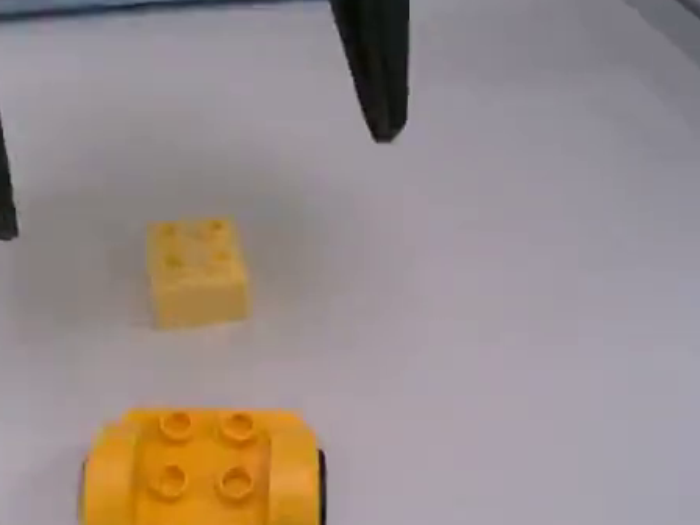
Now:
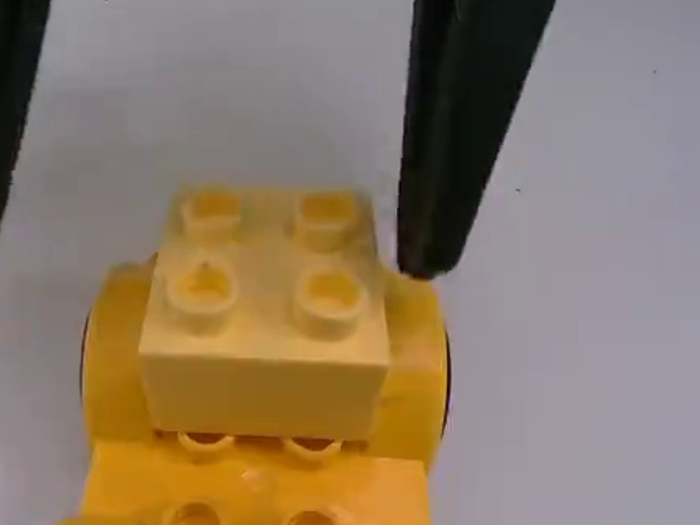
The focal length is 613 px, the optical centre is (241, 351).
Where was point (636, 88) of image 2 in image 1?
[517, 196]
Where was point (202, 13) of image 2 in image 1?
[171, 174]
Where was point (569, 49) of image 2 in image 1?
[464, 168]
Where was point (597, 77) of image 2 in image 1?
[486, 190]
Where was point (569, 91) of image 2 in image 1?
[463, 206]
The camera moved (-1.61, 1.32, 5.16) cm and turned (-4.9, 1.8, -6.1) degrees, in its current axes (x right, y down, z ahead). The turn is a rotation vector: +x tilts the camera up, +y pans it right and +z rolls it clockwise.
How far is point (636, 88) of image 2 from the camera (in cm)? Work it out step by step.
Same point in image 1: (517, 196)
Lens distortion: small
Without the rotation = (517, 196) rotated by (4.9, -1.8, 6.1) degrees = (518, 171)
Parallax in x = 518 - 636 = -118 px
Pixels from centre = 518 - 241 = 277 px
Depth = (focal length * move right - pixels from centre * move ahead) / parallax = (613 * (-1.61) - 277 * 5.16) / (-118) = (-986.93 - 1429.32) / (-118) = -2416.25 / (-118) = 20.5 cm
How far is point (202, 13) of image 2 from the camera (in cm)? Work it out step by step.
Same point in image 1: (171, 174)
Lens distortion: small
Without the rotation = (171, 174) rotated by (4.9, -1.8, 6.1) degrees = (172, 107)
Parallax in y = 107 - 13 = 94 px
Pixels from centre = 107 - 351 = -244 px
Depth = (focal length * move down - pixels from centre * move ahead) / parallax = (613 * 1.32 - (-244) * 5.16) / 94 = (809.16 - (-1259.04)) / 94 = 2068.2 / 94 = 22.0 cm
